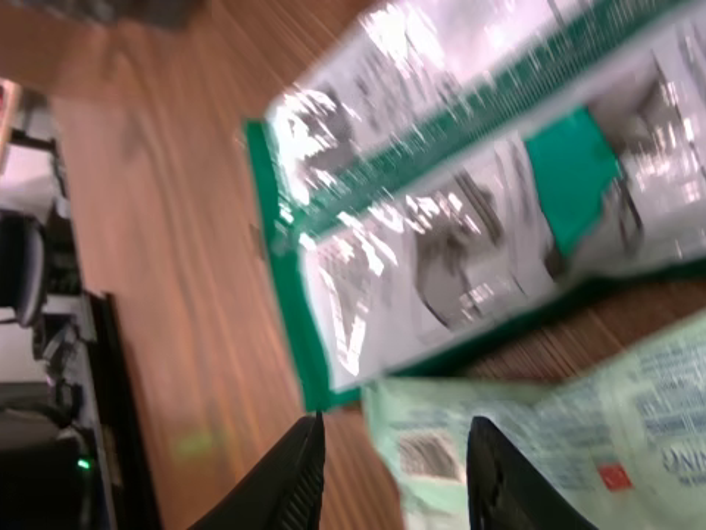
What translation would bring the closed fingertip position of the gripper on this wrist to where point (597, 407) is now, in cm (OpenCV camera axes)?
(4.7, -0.3, 0.8)

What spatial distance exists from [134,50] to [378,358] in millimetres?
391

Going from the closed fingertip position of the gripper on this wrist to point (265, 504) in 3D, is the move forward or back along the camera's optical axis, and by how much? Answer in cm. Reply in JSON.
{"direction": "back", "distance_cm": 3.2}

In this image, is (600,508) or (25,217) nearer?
(600,508)

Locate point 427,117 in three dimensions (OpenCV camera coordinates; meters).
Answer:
(0.026, -0.050, 0.160)

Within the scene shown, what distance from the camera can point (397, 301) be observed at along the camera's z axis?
0.523ft

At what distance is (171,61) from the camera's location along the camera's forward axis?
36.2 centimetres

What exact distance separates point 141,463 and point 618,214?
13.69 inches

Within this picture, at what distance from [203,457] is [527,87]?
0.855 ft

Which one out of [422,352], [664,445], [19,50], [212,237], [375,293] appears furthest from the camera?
[19,50]

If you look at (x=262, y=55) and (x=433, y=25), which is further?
(x=262, y=55)

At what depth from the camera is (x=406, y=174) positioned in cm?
16.5

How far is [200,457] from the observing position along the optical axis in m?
0.286

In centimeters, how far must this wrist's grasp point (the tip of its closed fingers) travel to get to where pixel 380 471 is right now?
9.6

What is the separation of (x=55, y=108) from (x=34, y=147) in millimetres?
1713

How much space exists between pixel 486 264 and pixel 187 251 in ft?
0.772

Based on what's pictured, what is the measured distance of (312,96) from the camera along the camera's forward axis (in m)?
0.199

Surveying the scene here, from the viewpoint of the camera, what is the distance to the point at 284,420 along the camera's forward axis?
0.228m

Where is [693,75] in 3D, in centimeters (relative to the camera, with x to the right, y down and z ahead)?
(7.7, -4.3, 10.0)

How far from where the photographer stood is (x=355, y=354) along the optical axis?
175 mm

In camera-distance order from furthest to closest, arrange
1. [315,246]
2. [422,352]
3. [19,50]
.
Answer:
[19,50] → [315,246] → [422,352]

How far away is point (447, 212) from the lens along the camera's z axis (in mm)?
149

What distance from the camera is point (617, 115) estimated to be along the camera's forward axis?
0.113 m

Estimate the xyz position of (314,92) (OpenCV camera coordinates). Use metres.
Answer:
(-0.016, -0.071, 0.199)

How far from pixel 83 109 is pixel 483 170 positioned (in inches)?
20.75

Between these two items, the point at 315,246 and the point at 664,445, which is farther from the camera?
the point at 315,246

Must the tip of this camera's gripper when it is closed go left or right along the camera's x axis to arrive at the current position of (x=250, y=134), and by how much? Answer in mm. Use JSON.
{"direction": "left", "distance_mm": 55}
